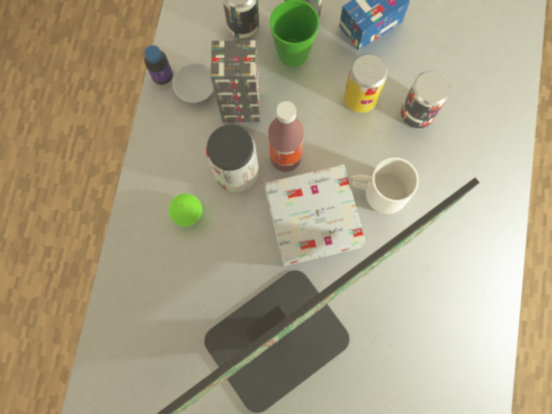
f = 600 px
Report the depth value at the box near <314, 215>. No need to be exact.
Around 106 cm.

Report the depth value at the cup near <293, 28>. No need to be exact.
Around 118 cm.

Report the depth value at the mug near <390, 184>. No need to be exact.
Around 113 cm.

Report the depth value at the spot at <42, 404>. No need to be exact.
Around 185 cm.

